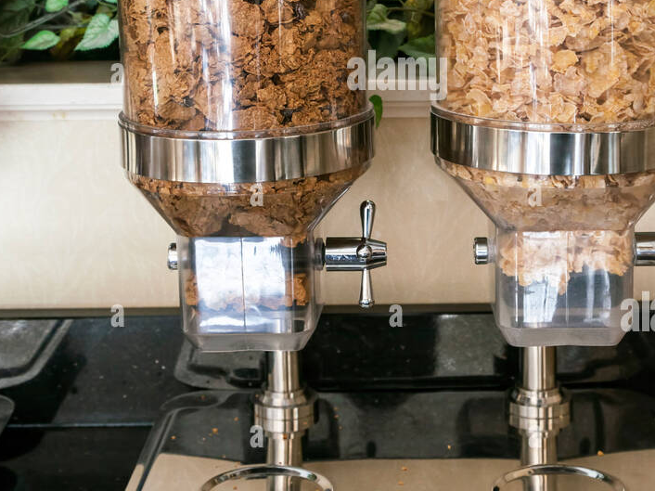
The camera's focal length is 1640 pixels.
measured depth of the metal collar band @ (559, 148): 110.4 cm
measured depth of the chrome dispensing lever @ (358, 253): 121.7 cm
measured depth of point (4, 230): 143.6 cm
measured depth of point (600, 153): 110.6 cm
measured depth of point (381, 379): 141.4 cm
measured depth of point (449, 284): 144.8 cm
